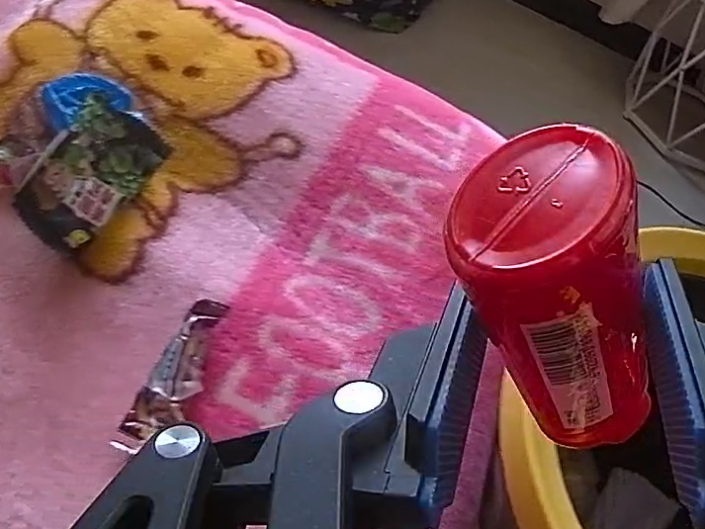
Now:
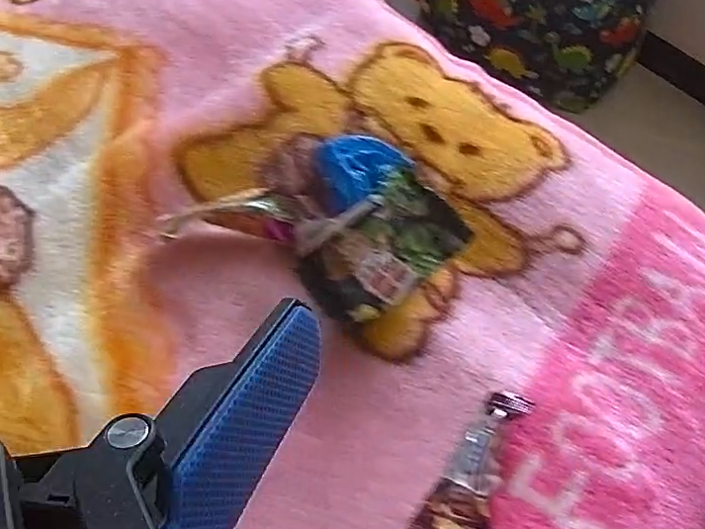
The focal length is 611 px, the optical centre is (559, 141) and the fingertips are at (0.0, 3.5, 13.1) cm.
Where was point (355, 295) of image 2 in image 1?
[67, 222]
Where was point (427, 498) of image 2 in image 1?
[133, 408]
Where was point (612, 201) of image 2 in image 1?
[337, 102]
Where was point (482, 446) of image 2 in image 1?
[177, 353]
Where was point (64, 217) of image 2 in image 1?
out of view
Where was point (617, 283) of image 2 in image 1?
[334, 182]
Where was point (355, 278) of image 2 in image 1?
[65, 205]
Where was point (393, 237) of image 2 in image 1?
[95, 162]
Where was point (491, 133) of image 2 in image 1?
[217, 53]
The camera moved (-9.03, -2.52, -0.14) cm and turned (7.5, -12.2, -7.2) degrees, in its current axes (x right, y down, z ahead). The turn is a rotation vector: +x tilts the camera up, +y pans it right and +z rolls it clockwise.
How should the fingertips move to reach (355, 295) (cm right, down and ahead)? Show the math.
In image 1: (67, 222)
Lens distortion: too large to triangulate
Estimated depth ~ 24.3 cm
Right of the camera ~ -8.7 cm
Down from the camera ~ 6.5 cm
Offset = (right, down, depth) - fingertips = (-8.7, 6.5, 24.3) - (0.0, 3.5, 13.1) = (-8.7, 3.0, 11.2) cm
Is that point where the fingertips would close? no
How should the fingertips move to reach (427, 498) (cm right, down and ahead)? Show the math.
In image 1: (133, 408)
Lens distortion: too large to triangulate
Estimated depth ~ 19.8 cm
Right of the camera ~ -5.0 cm
Down from the camera ~ 13.5 cm
Offset = (right, down, depth) - fingertips = (-5.0, 13.5, 19.8) - (0.0, 3.5, 13.1) = (-5.0, 10.0, 6.7) cm
Is that point where the fingertips would close? no
